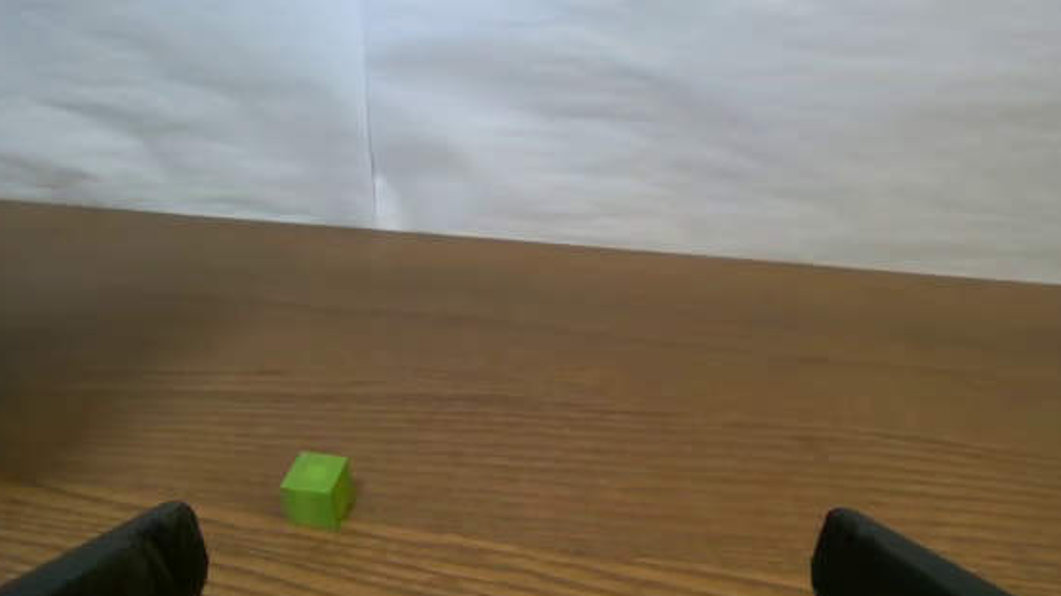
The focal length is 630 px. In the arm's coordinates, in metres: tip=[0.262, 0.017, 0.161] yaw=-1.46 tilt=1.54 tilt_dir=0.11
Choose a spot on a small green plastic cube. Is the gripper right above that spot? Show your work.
Small green plastic cube: pixel (315, 486)
Going straight down, the gripper lands: below the picture
Gap right in the picture ≈ -0.093 m
Gap up in the picture ≈ 0.158 m
Picture right, in the arm's axes = (cos(yaw), sin(yaw)) = (cos(-1.46), sin(-1.46)) = (0.111, -0.994)
Picture up, in the arm's axes = (-sin(yaw), cos(yaw)) = (0.994, 0.111)
Move = gap right × picture right + gap up × picture up = -0.093 × (0.111, -0.994) + 0.158 × (0.994, 0.111) = (0.147, 0.110) m
Target = tip + move = (0.262, 0.017) + (0.147, 0.110) = (0.409, 0.127) m
Distance to move = √(0.147² + 0.110²) = 0.184 m
Lined up (within 0.02 m)? 0.184 ≥ 0.02, so no
